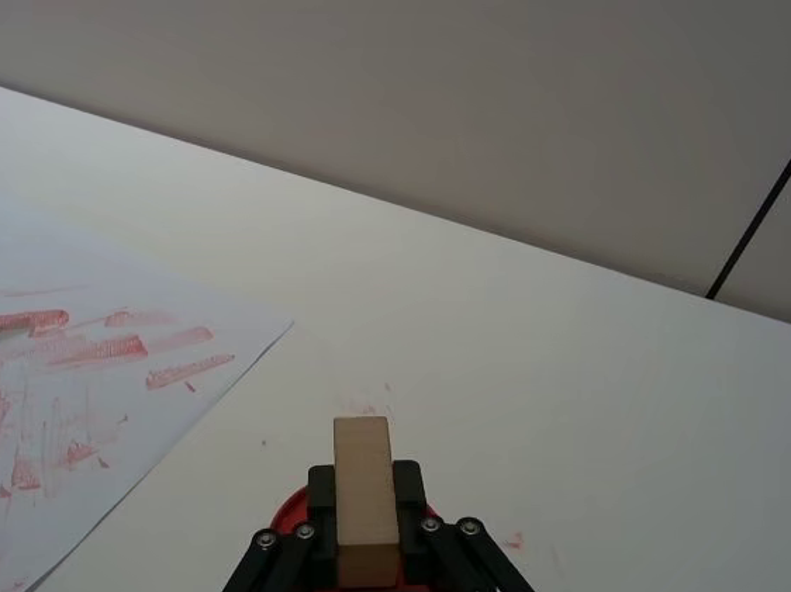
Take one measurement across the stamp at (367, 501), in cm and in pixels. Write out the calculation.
Actual size: about 1.6 cm
Edges: (335, 503), (394, 501)
Size in pixels = sqrt((394 - 335)^2 + (503 - 501)^2) = 59 px
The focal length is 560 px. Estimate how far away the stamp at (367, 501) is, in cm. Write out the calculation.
Distance = focal length * actual size / size in pixels = 560 * 1.6 / 59 = 15.2 cm
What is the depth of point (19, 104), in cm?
47.3
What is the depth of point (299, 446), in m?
0.24
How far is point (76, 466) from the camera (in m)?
0.22
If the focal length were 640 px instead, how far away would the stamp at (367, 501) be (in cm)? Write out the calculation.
Distance = focal length * actual size / size in pixels = 640 * 1.6 / 59 = 17.4 cm
